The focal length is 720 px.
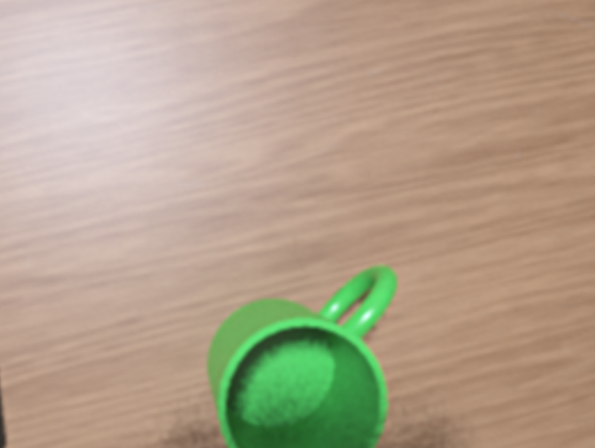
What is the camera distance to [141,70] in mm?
372

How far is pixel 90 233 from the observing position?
367 mm

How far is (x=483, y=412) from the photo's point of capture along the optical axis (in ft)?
1.32

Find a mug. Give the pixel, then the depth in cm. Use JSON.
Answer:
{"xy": [302, 384], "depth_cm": 38.1}

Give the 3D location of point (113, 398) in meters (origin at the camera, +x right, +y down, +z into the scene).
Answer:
(-0.095, 0.090, 0.368)

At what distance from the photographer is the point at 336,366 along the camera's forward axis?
378 millimetres

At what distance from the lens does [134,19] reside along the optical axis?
14.65 inches

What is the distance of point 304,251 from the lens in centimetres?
38.6

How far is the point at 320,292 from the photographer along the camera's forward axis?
387 mm

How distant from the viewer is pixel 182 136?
1.232 ft
